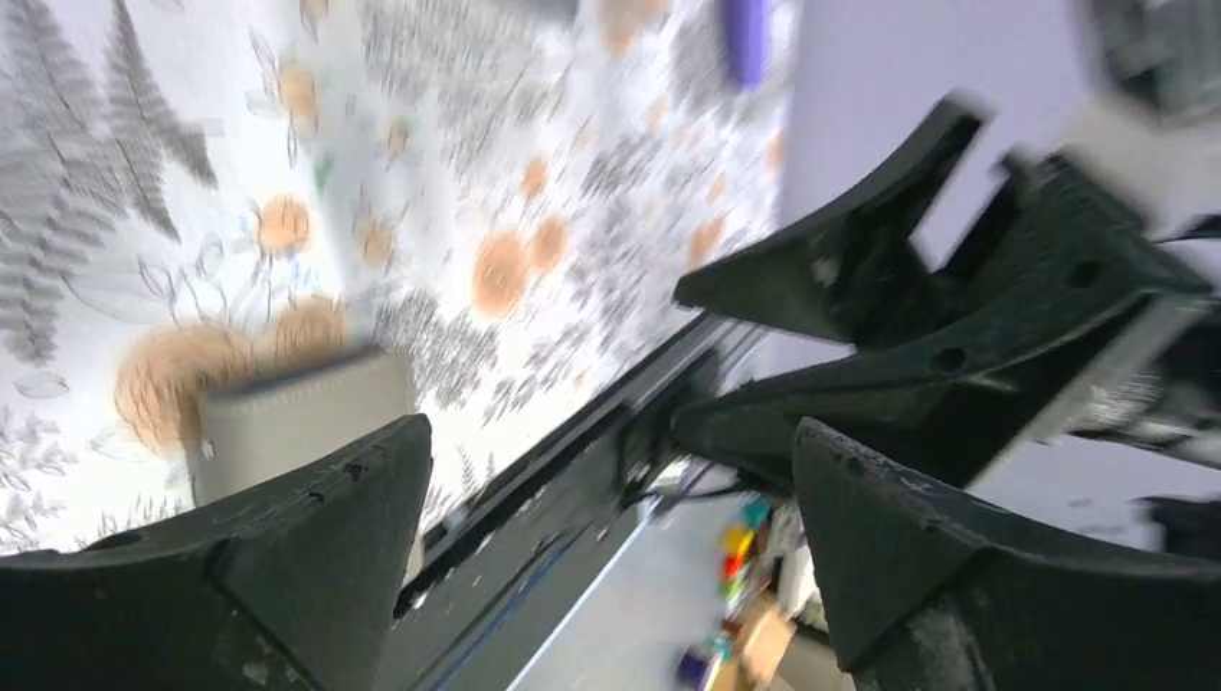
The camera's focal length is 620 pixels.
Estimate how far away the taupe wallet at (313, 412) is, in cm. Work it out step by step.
Physical size ≈ 8.0 cm
Opposite edges: (204, 449), (411, 380)
Size in the image = sqrt((411 - 204)^2 + (449 - 380)^2) = 218 px
Distance = focal length * physical size / size in the image = 620 * 8.0 / 218 = 22.8 cm
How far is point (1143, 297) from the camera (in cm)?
13.0
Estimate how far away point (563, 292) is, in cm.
36.1
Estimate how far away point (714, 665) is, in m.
0.780
